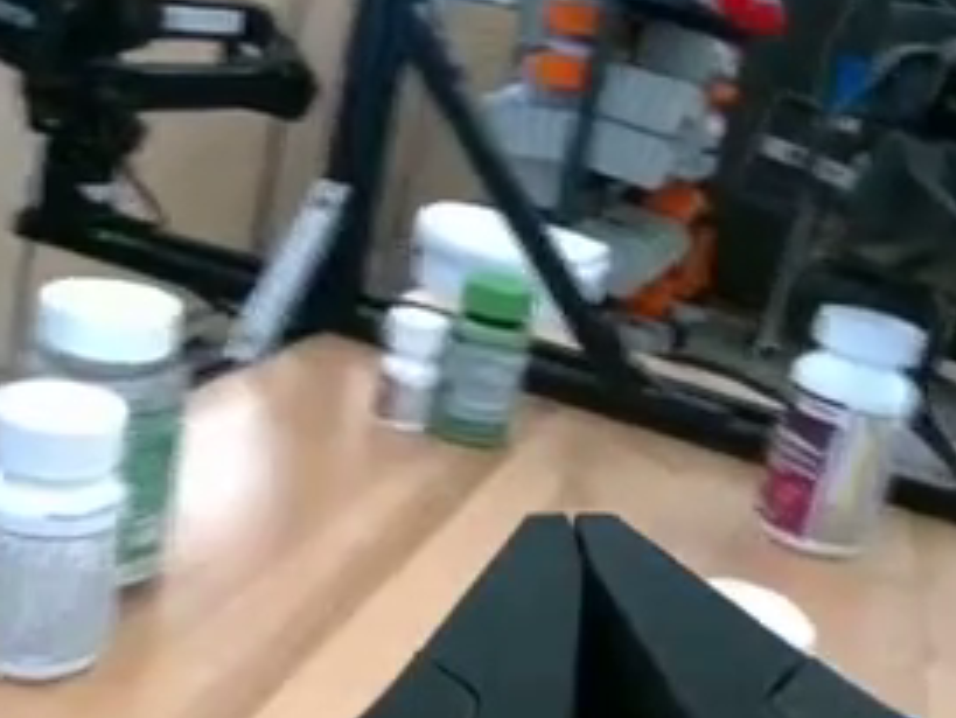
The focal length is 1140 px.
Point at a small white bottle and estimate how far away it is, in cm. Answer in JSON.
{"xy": [418, 327], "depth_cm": 65.2}
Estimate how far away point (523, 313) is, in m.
0.663
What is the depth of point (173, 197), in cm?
273.1
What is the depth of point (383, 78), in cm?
76.4
